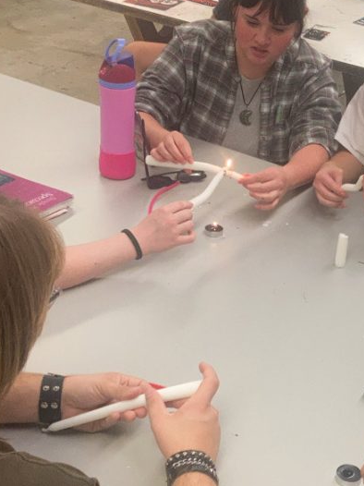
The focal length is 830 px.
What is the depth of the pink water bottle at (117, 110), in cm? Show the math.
Endpoints: (118, 38), (118, 180)
Real span ≈ 30.8 cm
Span in pixels = 180 - 38 = 142 px
Depth = focal length * real span / span in pixels = 830 * 30.8 / 142 = 180.0 cm
